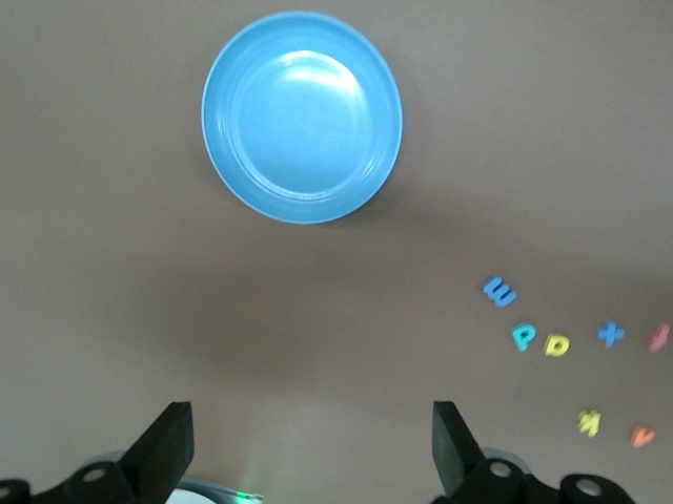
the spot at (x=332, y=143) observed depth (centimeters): 41.5
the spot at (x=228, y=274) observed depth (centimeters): 47.9
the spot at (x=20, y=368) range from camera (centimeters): 53.8
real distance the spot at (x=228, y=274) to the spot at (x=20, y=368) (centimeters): 32.6
